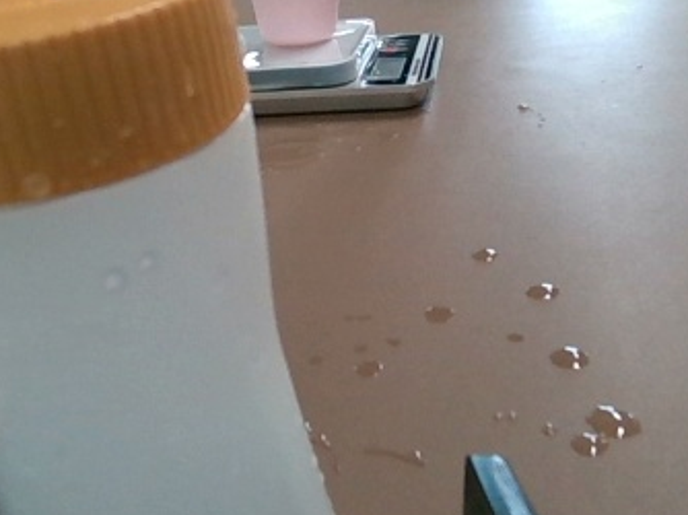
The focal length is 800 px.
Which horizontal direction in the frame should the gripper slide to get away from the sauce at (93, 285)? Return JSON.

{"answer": "right"}

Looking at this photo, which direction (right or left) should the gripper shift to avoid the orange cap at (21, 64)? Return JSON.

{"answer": "right"}

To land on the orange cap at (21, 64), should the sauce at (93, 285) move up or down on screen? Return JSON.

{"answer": "up"}

